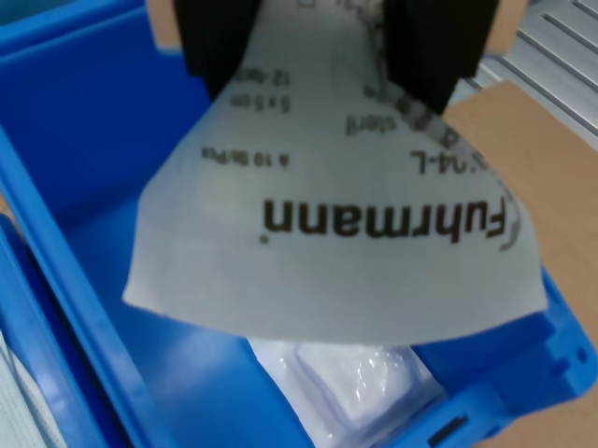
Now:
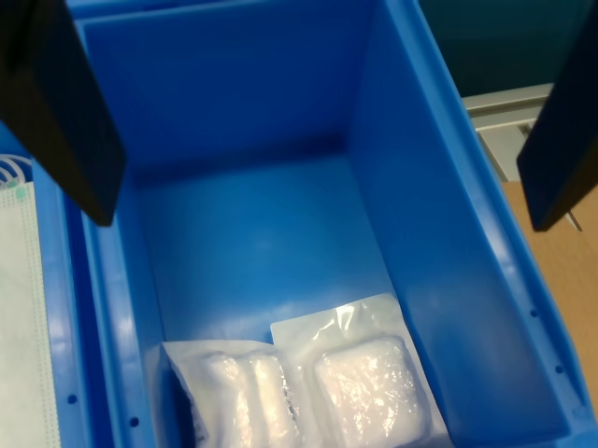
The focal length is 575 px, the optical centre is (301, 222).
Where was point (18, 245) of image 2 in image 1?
out of view
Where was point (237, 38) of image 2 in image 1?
[133, 55]
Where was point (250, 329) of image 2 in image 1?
[222, 340]
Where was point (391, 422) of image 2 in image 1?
[383, 380]
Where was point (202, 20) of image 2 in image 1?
[94, 43]
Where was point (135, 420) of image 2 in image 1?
out of view
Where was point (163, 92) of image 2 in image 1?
[68, 128]
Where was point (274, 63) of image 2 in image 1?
[174, 72]
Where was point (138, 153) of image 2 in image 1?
[54, 198]
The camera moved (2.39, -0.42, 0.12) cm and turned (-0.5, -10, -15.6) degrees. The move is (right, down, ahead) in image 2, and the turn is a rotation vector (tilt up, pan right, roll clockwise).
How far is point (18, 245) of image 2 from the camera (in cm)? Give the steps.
In image 1: out of view, so can't triangulate
Depth by eye: about 31.1 cm
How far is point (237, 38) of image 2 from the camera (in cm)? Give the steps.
In image 1: (133, 55)
Lens distortion: small
Without the rotation = (133, 55) rotated by (0.5, 10, 15.6) degrees = (286, 30)
Shift in x = 286 - 237 = 49 px
Pixels from centre = 286 - 301 = -15 px
Depth = (focal length * move right - pixels from centre * move ahead) / shift = (575 * 2.39 - (-15) * 0.12) / 49 = (1374.25 - (-1.8)) / 49 = 1376.05 / 49 = 28.1 cm
